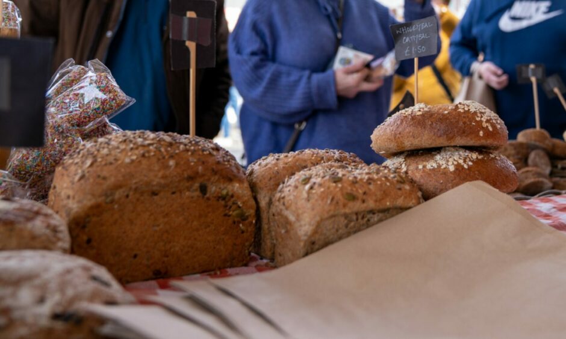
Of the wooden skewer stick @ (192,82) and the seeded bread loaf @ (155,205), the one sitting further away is the wooden skewer stick.
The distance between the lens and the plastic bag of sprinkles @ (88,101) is 80.7 centimetres.
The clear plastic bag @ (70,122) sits 80.4 centimetres from the camera.
